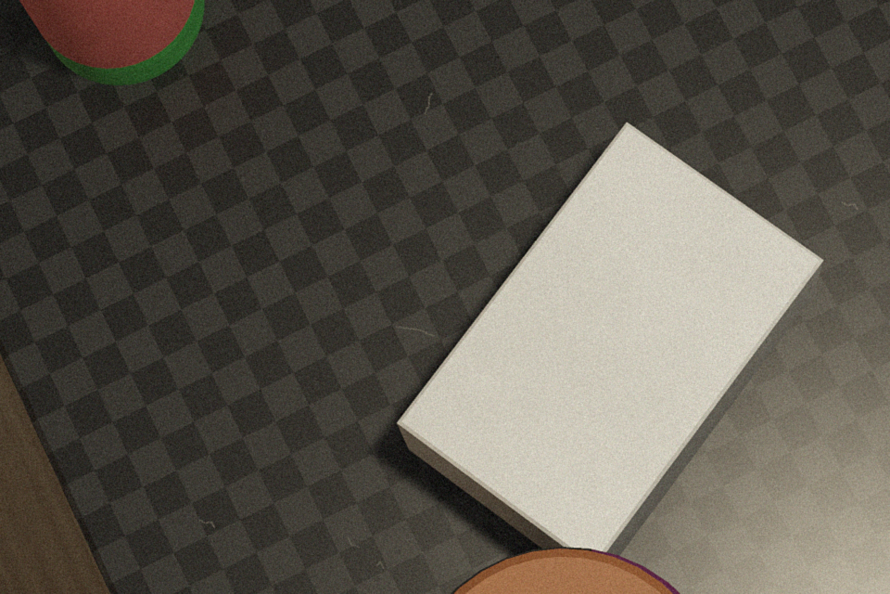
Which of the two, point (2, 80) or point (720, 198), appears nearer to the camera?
point (720, 198)

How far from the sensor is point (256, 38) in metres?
0.729

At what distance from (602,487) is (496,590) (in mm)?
71

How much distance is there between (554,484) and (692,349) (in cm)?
4.6

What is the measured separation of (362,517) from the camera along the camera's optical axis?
0.698 m

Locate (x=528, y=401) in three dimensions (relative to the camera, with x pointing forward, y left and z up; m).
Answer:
(0.662, -0.020, -0.025)

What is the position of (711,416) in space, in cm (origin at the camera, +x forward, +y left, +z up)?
(66.9, -6.5, -2.9)

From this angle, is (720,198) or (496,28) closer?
(720,198)

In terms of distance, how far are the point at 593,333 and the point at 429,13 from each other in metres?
0.112

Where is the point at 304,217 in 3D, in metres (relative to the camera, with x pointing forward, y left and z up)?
(0.717, 0.037, 0.021)

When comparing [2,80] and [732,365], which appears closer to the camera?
[732,365]

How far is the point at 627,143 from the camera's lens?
675mm

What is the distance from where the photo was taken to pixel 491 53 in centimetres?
72.3

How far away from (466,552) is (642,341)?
0.246 ft

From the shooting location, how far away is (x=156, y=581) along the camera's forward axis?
2.289 ft

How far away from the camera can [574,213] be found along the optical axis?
672mm

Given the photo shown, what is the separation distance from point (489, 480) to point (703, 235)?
0.079 meters

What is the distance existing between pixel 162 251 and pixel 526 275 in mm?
105

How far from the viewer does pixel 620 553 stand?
2.261 feet

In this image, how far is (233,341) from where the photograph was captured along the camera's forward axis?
71.0cm

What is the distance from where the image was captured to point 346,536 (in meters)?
0.697
